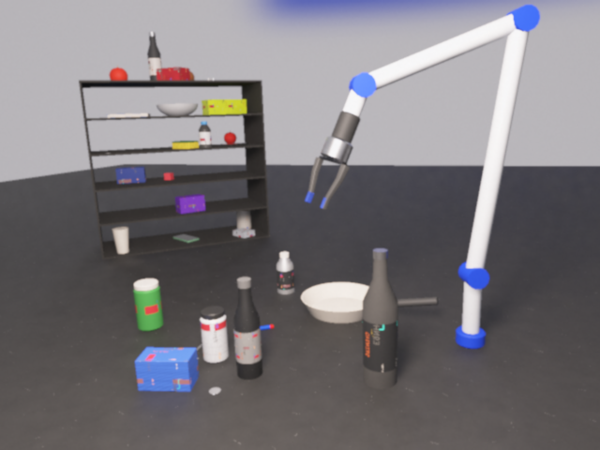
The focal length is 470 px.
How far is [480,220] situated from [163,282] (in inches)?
45.20

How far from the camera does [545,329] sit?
1.27m

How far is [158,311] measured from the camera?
1.34m

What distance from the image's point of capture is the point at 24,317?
1475mm

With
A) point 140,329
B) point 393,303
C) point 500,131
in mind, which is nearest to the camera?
point 393,303

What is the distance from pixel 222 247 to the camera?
2211 millimetres

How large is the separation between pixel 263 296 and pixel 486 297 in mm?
717

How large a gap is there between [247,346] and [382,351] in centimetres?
29.6

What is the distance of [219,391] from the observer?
1.03 metres

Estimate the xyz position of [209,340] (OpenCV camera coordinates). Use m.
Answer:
(-0.218, 0.279, 1.134)

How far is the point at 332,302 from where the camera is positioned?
1495 millimetres

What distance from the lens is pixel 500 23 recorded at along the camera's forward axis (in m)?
1.03

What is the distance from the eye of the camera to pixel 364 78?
3.458ft

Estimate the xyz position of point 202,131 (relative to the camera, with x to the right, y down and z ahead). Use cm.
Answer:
(-45.4, -43.5, 220.4)

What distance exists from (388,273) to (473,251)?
25.16 inches

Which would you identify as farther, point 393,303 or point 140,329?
point 140,329

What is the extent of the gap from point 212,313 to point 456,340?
24.49 inches

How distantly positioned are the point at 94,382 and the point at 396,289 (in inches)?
37.82

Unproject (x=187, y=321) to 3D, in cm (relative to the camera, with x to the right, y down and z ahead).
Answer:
(-33.6, 28.6, 140.3)

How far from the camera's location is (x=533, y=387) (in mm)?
1003

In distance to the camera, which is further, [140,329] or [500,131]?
[140,329]

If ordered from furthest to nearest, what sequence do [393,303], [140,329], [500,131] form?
[140,329]
[500,131]
[393,303]
